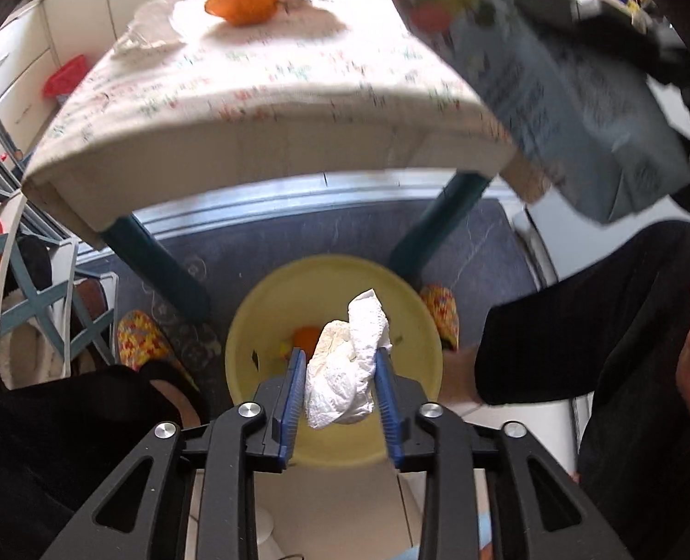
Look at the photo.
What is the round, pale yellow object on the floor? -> It is an open bin or bucket with a few things inside.
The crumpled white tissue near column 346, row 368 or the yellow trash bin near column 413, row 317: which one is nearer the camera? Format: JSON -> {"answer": "crumpled white tissue"}
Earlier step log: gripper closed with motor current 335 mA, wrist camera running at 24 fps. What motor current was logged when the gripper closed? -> 335 mA
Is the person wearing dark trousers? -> Yes, they look black.
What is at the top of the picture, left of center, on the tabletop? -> An orange, rounded object
